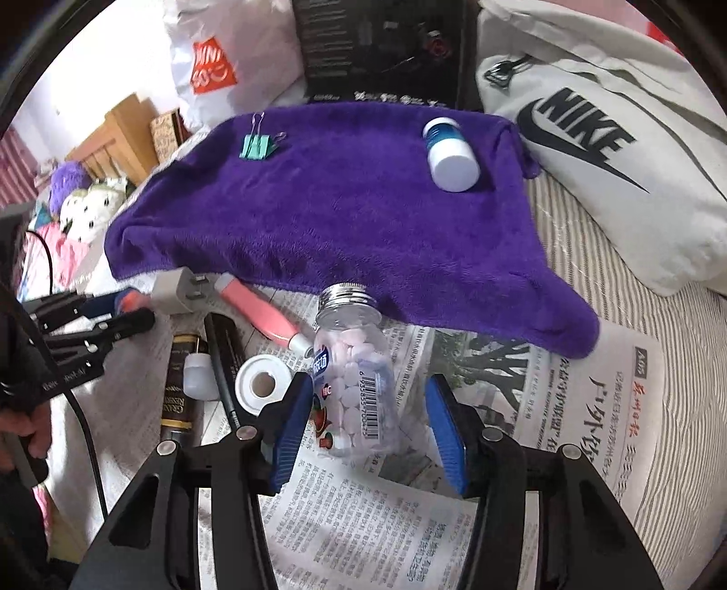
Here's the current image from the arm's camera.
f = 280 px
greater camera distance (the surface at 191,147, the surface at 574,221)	the surface at 191,147
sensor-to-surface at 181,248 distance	7 inches
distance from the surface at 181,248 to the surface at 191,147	12 inches
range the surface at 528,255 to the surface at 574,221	5 inches
